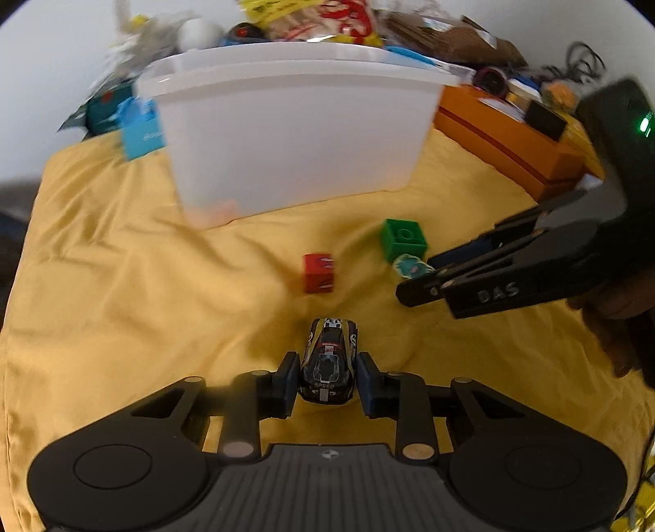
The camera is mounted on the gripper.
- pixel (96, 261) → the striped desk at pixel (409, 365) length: can't see any striped desk
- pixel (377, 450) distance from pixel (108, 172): 41.7 centimetres
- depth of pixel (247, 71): 15.3 centimetres
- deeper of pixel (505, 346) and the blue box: the blue box
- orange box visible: 1
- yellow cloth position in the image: (123, 287)
